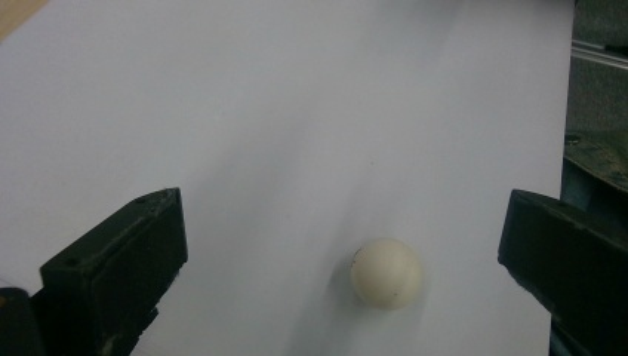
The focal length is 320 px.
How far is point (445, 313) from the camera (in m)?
0.195
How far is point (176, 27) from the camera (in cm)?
31.2
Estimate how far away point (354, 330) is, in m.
0.192
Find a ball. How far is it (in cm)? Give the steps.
Location: (385, 272)
Opposite edges: (350, 269), (422, 278)
Span in pixels = √((422 - 350)² + (278 - 269)²) = 73 px
Actual span ≈ 3.9 cm
Depth = focal length · actual span / span in pixels = 320 · 3.9 / 73 = 17.1 cm
